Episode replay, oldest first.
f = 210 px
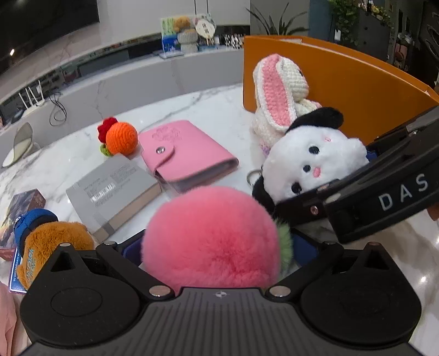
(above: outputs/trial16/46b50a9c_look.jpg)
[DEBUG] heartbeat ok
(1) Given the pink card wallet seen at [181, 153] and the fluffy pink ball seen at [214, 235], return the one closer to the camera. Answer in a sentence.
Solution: Pretty sure it's the fluffy pink ball.
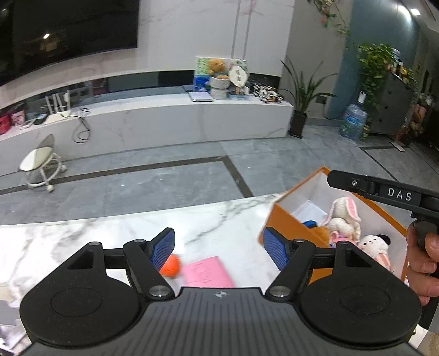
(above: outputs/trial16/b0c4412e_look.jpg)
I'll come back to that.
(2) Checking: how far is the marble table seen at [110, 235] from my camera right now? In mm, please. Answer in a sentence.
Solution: It's about 381 millimeters away.
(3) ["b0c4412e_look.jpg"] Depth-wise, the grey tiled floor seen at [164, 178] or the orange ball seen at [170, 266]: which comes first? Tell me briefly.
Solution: Should be the orange ball.
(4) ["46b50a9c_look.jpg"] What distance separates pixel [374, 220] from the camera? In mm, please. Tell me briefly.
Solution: About 63 millimeters.
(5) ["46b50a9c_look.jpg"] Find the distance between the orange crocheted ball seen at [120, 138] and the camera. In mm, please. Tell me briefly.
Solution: Approximately 216 millimeters.
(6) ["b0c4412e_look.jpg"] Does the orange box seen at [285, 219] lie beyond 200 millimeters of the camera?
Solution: Yes
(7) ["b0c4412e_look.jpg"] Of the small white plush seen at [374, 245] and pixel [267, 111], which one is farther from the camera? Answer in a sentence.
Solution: The more distant is pixel [267, 111].
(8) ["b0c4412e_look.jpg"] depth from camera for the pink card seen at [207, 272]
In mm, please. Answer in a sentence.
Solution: Its depth is about 332 millimeters.
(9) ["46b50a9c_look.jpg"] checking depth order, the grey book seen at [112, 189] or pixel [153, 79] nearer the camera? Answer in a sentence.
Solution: I'd say the grey book seen at [112, 189].
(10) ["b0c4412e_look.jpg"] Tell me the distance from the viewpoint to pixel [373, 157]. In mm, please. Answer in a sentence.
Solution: The camera is 1774 millimeters from pixel [373, 157].
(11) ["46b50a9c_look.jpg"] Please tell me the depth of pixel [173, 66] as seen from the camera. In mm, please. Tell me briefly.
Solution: 1170 millimeters or so.
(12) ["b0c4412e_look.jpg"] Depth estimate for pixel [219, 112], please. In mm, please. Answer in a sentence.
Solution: Its depth is about 1393 millimeters.
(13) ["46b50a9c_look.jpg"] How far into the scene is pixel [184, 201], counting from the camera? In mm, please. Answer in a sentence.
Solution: I'd estimate 112 millimeters.
